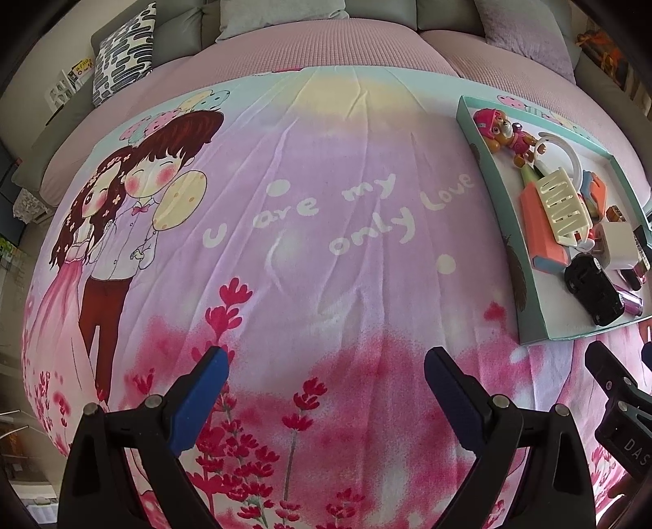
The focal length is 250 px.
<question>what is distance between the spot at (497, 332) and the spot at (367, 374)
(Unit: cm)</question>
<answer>8.7 centimeters</answer>
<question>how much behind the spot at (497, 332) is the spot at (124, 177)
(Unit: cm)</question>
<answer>Depth difference is 9.0 centimeters.</answer>
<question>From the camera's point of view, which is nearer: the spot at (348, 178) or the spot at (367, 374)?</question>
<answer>The spot at (367, 374) is nearer.</answer>
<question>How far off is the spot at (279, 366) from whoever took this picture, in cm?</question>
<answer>It's 13.7 centimeters away.</answer>
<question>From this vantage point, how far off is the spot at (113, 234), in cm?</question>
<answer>Roughly 19.5 centimeters.</answer>
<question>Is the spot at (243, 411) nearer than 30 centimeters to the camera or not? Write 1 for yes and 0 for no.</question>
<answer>1</answer>
